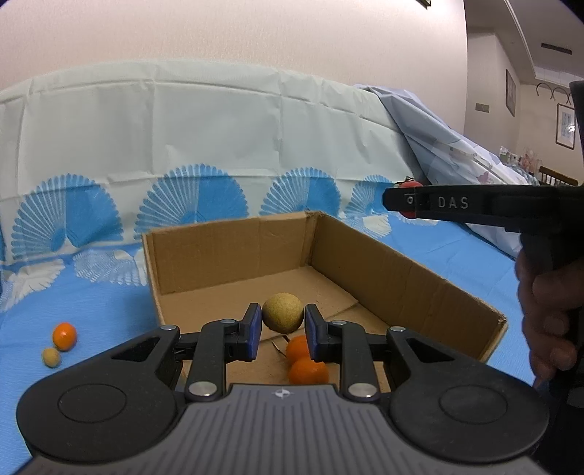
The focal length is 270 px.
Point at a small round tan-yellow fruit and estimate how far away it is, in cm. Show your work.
Position in the image: (283, 310)
Endpoints: (282, 292), (282, 334)
Span in the image = 334 - 292 = 42 px
Real span ≈ 2.3 cm
Depth = focal length * real span / span in the image = 270 * 2.3 / 42 = 14.8 cm
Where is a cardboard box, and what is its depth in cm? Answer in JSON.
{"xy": [207, 271], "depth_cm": 39.8}
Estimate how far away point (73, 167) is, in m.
0.415
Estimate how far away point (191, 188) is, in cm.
57.2
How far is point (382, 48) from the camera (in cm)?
93.9
